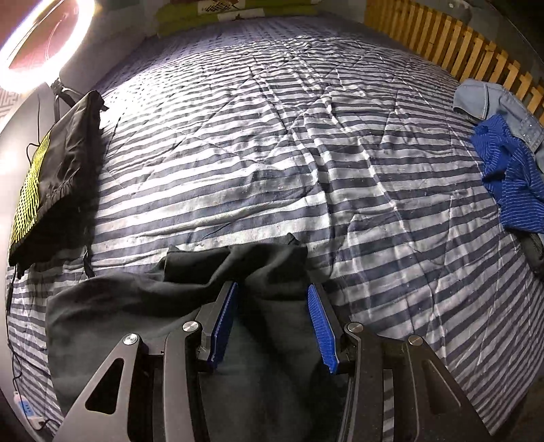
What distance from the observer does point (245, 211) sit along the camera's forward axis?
0.193m

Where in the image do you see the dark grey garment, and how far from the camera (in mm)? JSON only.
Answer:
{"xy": [142, 316], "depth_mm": 138}

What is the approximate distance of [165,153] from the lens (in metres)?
0.234

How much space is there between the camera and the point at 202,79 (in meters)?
0.319

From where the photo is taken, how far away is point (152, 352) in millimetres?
62

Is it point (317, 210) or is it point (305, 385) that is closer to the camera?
point (305, 385)

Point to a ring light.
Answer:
(37, 44)

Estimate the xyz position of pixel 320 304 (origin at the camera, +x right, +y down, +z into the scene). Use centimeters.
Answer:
(2.4, 3.7, 9.9)

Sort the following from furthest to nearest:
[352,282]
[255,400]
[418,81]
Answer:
[418,81] > [352,282] > [255,400]

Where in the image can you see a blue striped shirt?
[510, 183]

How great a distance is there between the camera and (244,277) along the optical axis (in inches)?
5.88

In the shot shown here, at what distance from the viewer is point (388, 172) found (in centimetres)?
20.0

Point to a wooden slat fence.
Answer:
[452, 44]

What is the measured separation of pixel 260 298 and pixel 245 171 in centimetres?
12.9

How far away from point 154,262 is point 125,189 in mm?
117

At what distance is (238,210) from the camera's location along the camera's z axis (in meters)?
0.194

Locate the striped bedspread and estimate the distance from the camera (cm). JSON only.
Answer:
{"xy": [289, 143], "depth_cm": 22.5}

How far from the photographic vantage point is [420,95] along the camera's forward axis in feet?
0.928

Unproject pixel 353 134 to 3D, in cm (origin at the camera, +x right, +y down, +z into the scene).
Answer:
(10.0, -11.9, 22.9)

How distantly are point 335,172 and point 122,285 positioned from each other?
225 millimetres

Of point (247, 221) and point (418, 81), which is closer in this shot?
point (247, 221)

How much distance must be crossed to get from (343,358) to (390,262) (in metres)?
0.118
